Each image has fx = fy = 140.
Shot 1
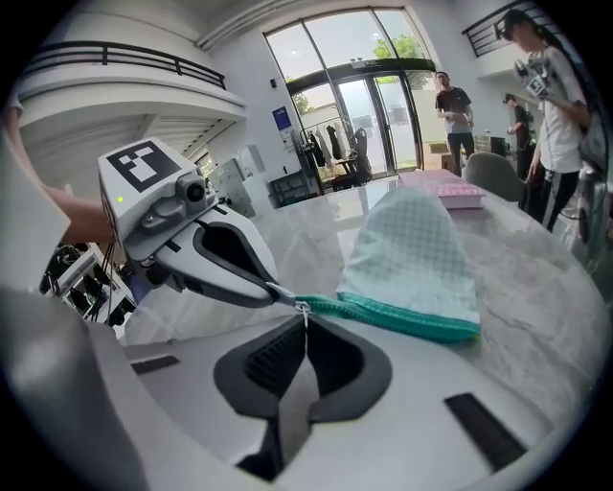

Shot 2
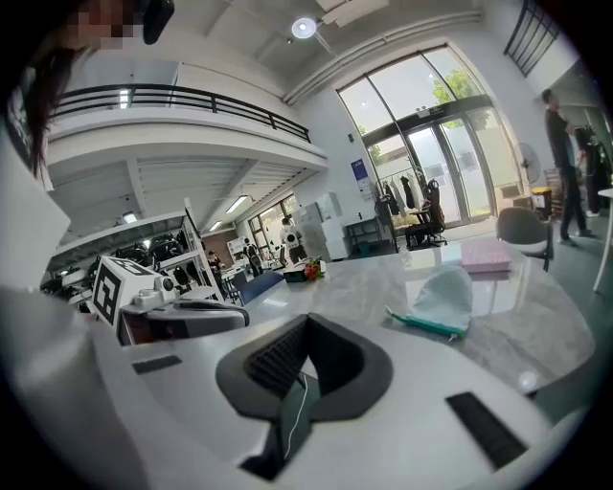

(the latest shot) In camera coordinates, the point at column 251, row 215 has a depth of 4.87m.
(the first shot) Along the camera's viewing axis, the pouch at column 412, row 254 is 0.14m out.
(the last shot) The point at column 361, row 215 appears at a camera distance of 3.33m.
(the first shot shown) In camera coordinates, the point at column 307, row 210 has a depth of 0.46m.
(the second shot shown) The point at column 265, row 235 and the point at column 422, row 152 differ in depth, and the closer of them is the point at column 422, row 152.
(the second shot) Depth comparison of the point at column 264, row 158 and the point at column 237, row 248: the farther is the point at column 237, row 248.
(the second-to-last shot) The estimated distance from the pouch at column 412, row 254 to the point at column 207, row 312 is 0.32m.
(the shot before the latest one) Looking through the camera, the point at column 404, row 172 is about 2.86m away.
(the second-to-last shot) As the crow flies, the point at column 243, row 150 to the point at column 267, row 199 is 1.19m.
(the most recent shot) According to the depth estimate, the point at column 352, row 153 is 3.07m from the camera.
